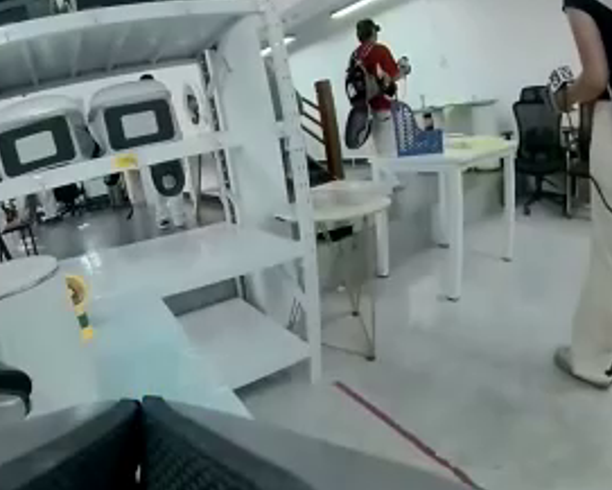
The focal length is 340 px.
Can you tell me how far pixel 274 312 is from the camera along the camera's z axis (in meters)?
1.781

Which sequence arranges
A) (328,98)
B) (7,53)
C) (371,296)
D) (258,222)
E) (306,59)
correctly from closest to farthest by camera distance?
(7,53) < (258,222) < (371,296) < (328,98) < (306,59)

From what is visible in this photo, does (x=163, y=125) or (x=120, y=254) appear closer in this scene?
(x=163, y=125)

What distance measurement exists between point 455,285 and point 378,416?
103.1cm

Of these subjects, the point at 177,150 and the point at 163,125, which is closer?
the point at 177,150

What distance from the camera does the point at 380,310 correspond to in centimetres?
202.9

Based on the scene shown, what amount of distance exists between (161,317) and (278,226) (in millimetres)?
1061

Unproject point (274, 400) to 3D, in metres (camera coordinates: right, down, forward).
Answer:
(-0.095, 0.631, 1.366)

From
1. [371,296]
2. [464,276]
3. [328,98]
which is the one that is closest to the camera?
[371,296]

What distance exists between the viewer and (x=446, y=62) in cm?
419.5

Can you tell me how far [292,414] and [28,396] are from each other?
1.245 m

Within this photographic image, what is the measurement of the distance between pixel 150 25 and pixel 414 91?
442.2 cm

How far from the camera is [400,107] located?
204.9 cm

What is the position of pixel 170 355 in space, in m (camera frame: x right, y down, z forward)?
(-0.233, 0.207, 0.576)

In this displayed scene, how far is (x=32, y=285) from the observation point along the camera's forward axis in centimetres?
22.9

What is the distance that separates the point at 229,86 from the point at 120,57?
1.687 ft

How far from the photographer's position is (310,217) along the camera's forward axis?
50.74 inches

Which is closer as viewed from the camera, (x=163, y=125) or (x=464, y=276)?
(x=163, y=125)

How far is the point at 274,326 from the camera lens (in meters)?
1.589

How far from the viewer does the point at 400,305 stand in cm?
205.5

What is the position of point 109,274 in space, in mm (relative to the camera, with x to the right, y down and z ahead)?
(-668, 111, 1052)

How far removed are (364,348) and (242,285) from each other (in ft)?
2.299

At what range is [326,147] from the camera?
4461mm
